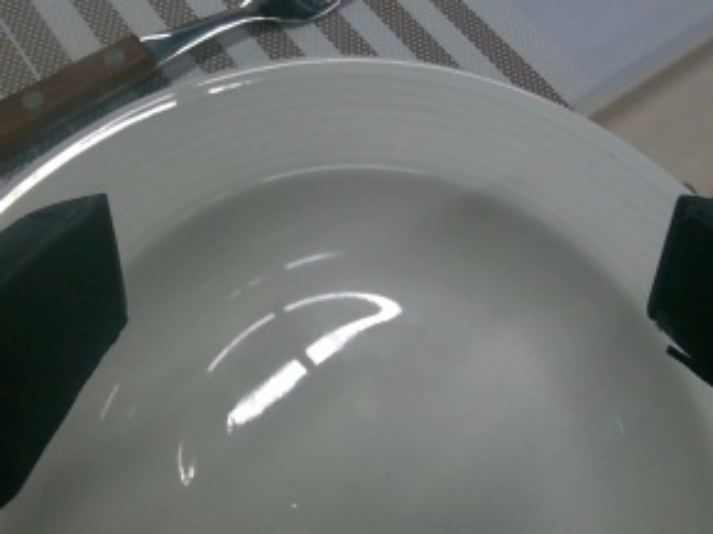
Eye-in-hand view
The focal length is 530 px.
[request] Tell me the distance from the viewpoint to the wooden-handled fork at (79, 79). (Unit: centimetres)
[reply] 16.2 cm from the camera.
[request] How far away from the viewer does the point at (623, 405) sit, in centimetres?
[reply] Close to 13.6 cm.
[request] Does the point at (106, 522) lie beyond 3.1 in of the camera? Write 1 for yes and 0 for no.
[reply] 1
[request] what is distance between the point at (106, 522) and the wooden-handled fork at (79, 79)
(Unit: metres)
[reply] Around 0.127 m.
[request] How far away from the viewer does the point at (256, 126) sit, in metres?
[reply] The point at (256, 126) sits about 0.134 m away.
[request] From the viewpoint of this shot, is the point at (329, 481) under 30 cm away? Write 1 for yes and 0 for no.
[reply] 1
